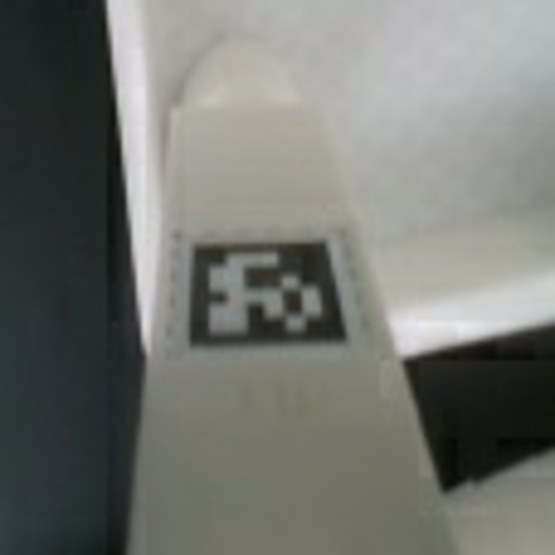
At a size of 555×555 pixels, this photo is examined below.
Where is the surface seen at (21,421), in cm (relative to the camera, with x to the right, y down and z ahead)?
(-7.0, 2.2, 20.7)

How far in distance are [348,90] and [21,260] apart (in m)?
0.088

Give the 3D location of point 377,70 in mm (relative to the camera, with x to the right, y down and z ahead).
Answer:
(25, -29, 194)

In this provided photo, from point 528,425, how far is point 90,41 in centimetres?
13.4

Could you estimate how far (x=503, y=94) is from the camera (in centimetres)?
19.8

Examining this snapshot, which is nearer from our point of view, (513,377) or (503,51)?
(503,51)

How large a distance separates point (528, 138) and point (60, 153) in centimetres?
12.0

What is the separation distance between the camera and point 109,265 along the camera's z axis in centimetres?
20.0

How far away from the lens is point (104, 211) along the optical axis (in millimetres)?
197

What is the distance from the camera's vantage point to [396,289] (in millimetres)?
180

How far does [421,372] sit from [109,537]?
0.091 metres

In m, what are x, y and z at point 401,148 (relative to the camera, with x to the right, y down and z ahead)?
(0.032, -0.019, 0.198)

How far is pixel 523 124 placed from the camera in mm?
200

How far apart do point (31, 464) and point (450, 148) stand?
4.82 inches

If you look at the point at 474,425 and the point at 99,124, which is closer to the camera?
the point at 99,124

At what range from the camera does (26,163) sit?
0.193 meters

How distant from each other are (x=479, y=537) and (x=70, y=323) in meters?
0.114

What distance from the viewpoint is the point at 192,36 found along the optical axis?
0.187 m

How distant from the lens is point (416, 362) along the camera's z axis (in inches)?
8.46

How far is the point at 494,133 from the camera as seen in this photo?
0.656ft

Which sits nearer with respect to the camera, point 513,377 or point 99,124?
point 99,124
